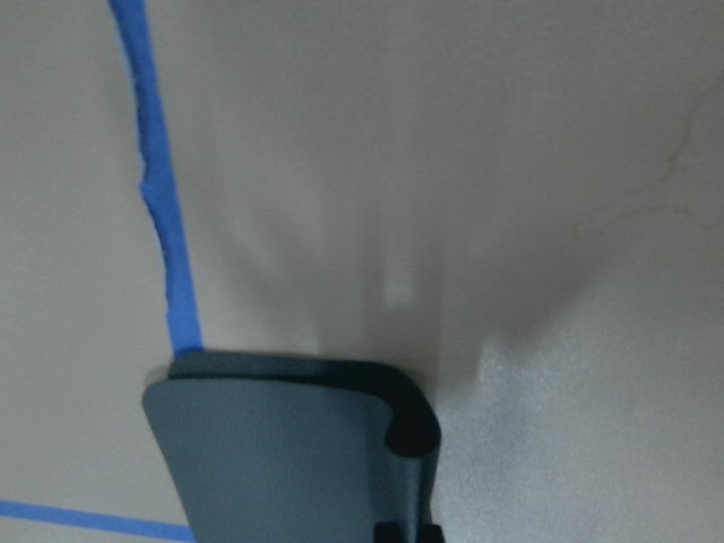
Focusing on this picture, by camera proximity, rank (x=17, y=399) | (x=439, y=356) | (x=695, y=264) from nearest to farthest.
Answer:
1. (x=695, y=264)
2. (x=439, y=356)
3. (x=17, y=399)

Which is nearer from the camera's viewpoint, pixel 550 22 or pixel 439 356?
pixel 550 22

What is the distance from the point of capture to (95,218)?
141 mm

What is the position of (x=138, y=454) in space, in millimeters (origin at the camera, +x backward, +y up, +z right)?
(-186, -66, -80)

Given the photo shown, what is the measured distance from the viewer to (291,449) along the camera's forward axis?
0.168 metres

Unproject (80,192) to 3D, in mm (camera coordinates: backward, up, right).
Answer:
(-138, 20, -74)

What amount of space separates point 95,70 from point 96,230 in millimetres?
43

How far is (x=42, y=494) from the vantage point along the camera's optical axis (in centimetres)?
20.5

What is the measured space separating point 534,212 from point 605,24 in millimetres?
41

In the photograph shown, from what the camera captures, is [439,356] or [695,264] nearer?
[695,264]

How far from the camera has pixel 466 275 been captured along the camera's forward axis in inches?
5.29

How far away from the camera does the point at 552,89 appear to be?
11.1cm

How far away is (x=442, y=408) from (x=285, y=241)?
69 millimetres

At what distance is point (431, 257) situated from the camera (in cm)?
13.3

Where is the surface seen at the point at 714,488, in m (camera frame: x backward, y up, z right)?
(-0.158, -0.067, 0.108)

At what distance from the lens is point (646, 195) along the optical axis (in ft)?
0.390

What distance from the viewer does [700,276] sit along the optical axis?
12.7 centimetres

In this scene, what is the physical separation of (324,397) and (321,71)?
0.092 m

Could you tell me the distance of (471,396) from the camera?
0.153 meters

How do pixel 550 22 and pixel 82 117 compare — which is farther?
pixel 82 117

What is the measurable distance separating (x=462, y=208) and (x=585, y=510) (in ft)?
0.375

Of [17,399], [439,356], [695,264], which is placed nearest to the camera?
[695,264]

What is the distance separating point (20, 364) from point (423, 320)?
0.134m
